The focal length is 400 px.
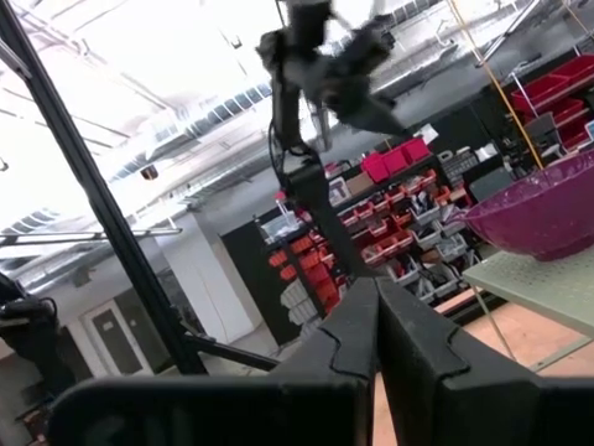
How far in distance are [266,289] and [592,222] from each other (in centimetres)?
436.0

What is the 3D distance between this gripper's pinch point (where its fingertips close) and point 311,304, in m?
2.81

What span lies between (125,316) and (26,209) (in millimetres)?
1428

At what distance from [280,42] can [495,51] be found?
445.5 cm

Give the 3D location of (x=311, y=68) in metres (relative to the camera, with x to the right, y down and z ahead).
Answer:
(0.021, -0.218, 0.564)

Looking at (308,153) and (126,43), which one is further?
(126,43)

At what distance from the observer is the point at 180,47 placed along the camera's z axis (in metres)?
3.14

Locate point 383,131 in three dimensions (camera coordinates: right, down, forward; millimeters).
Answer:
(112, -118, 510)

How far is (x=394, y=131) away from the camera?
0.50 metres

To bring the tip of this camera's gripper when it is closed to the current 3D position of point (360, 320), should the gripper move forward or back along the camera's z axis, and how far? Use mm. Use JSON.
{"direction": "back", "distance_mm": 31}

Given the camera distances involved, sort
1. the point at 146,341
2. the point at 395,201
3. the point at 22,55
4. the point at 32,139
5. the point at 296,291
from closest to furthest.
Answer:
1. the point at 22,55
2. the point at 395,201
3. the point at 296,291
4. the point at 32,139
5. the point at 146,341

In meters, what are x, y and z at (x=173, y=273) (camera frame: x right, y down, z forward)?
(-1.407, 0.580, 4.746)

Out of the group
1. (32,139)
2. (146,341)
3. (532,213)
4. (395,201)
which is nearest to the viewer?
(532,213)

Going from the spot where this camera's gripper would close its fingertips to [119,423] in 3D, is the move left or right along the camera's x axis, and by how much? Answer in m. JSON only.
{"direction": "left", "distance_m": 0.037}

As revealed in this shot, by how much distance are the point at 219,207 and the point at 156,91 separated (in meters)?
1.59

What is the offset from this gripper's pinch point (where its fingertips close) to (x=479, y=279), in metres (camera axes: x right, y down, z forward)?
(0.187, 0.045, 0.327)

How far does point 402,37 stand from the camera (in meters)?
3.94

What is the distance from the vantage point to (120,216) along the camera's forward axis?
0.81m

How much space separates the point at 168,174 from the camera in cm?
427.6

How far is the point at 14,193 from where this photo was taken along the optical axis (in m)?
3.66

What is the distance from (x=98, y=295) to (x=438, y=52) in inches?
177.09

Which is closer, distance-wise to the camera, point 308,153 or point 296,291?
point 308,153

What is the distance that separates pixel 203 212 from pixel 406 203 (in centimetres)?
300.3

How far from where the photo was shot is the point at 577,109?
3415 millimetres

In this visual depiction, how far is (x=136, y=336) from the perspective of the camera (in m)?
4.46

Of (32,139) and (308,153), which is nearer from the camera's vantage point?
(308,153)

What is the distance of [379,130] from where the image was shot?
509 millimetres
